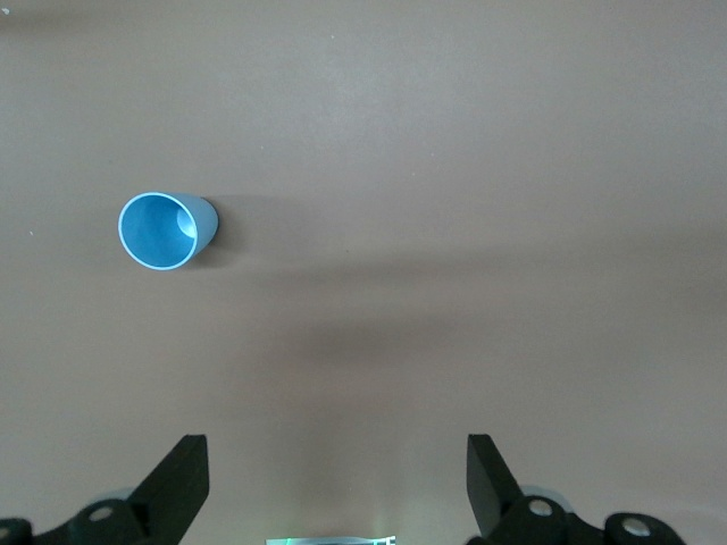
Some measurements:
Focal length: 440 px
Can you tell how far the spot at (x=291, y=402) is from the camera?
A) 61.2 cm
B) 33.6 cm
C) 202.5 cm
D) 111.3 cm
A
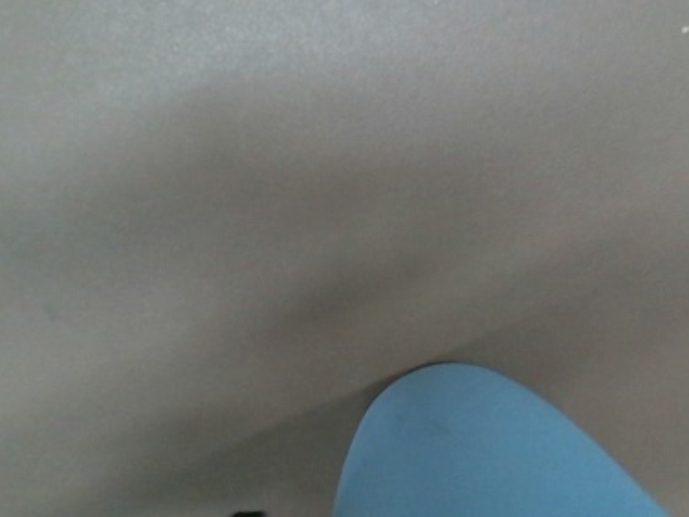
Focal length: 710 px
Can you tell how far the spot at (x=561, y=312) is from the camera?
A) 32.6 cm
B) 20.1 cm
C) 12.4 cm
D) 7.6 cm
B
